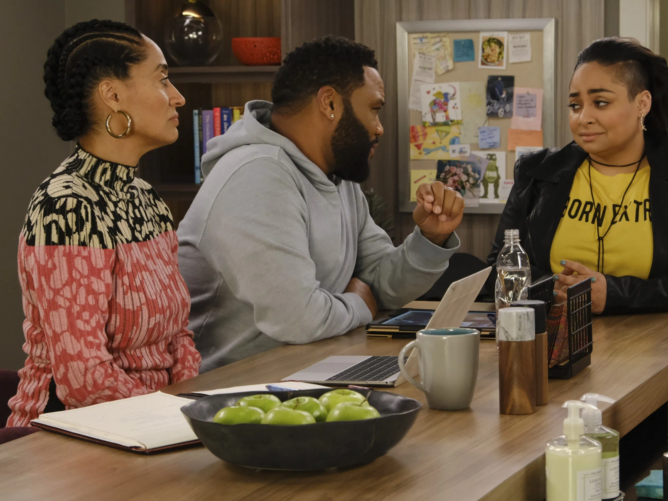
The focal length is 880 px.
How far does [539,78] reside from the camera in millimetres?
3811

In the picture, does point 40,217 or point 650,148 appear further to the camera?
point 650,148

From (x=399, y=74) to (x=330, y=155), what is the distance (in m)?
1.80

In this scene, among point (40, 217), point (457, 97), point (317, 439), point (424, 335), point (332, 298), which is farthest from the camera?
point (457, 97)

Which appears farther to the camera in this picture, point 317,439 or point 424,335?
point 424,335

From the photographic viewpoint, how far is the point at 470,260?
11.9 feet

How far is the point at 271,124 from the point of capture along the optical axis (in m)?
2.32

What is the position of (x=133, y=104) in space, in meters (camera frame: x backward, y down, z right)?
(-1.83, -0.30, -0.41)

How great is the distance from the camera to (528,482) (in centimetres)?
107

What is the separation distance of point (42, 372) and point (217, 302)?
1.61 ft

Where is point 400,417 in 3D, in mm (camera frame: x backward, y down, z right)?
(-1046, 199, 79)

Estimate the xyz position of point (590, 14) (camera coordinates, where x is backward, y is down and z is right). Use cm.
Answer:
(-374, -101, 110)

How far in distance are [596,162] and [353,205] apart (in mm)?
728

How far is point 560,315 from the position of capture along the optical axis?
149 cm

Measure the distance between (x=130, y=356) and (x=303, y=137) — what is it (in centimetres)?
80

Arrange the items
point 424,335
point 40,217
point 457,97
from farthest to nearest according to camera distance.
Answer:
point 457,97 → point 40,217 → point 424,335

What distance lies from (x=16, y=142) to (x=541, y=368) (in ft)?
10.4

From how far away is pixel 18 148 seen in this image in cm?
388

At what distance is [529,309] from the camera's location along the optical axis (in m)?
1.24

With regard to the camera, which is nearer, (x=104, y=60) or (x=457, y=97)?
(x=104, y=60)

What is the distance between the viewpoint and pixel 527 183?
8.45ft

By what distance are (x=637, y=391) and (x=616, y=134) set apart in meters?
1.16

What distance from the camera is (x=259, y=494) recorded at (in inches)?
38.9
